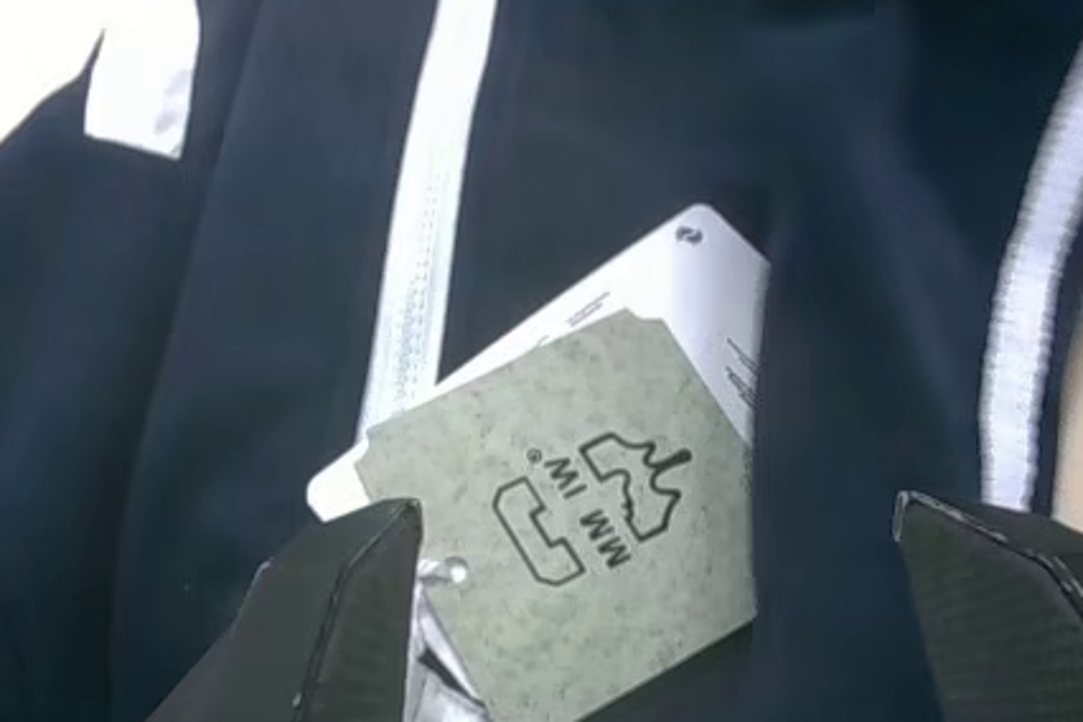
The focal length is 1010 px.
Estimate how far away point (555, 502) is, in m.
0.174
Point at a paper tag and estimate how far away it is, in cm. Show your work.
Position in the image: (565, 512)
Edges: (433, 599), (734, 429)
Span in pixels = sqrt((734 - 433)^2 + (599 - 429)^2) = 346 px
True span: about 6.1 cm
Depth = focal length * true span / span in pixels = 1010 * 6.1 / 346 = 17.8 cm
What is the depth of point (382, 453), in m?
0.178
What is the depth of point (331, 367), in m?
0.203
